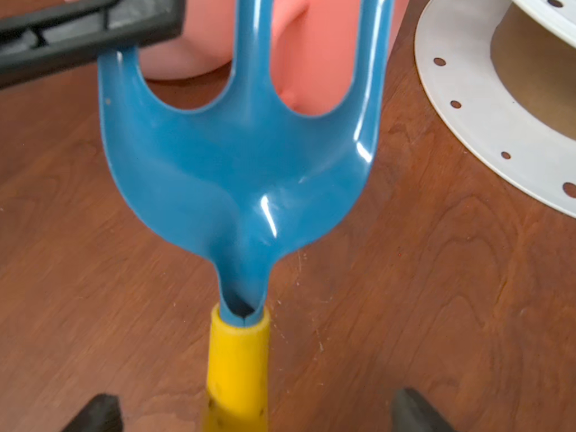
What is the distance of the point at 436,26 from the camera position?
35.9cm

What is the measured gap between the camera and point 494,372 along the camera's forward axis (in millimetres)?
229

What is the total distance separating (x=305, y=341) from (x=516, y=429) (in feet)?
0.390

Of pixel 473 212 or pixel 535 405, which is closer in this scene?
pixel 535 405

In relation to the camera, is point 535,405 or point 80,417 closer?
point 80,417

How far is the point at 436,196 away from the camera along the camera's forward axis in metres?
0.279

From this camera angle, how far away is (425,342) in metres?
0.234

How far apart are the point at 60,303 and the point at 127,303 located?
4.4 cm

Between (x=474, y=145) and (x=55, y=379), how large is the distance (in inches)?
12.73

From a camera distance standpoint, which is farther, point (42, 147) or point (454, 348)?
point (42, 147)

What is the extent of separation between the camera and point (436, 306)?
0.244 metres

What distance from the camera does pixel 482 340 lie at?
23.7 cm

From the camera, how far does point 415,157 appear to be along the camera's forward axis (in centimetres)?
29.4

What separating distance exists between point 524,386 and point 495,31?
27.7 centimetres

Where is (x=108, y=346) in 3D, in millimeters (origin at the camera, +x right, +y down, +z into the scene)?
(-109, 73, 223)

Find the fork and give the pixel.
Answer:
[238,173]

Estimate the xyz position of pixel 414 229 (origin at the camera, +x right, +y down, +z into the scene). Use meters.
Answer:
(0.086, 0.008, 0.267)

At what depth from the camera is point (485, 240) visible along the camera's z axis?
10.47 inches

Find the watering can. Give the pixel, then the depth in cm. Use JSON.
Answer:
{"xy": [338, 9], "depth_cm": 22.2}
